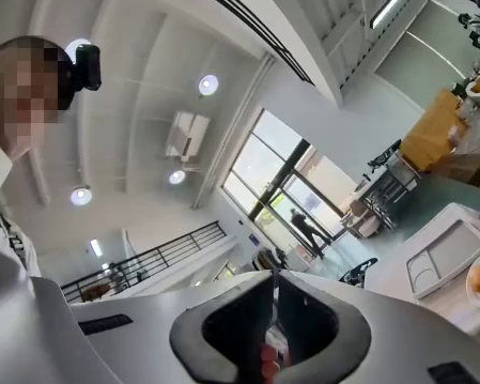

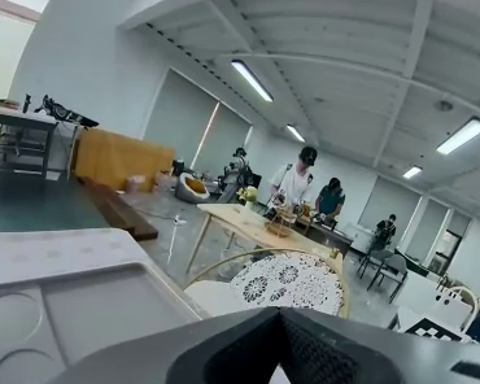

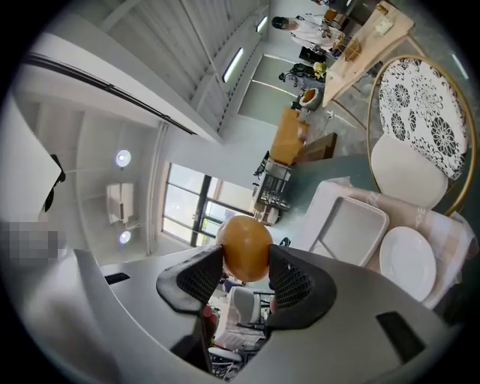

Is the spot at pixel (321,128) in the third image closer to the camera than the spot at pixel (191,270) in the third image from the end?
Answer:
Yes
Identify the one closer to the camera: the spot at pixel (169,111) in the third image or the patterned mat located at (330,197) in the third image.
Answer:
The patterned mat located at (330,197) in the third image
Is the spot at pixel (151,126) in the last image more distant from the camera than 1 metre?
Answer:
Yes
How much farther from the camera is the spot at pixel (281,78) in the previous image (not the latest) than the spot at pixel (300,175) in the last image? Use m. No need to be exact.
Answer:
0.7 metres
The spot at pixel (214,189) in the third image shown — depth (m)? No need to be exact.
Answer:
4.0 metres
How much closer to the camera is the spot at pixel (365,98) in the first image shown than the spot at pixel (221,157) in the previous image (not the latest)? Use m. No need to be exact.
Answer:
3.1 metres
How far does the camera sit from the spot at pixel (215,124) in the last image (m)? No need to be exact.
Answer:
3.1 metres
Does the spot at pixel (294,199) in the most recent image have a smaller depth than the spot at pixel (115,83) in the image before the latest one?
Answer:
Yes
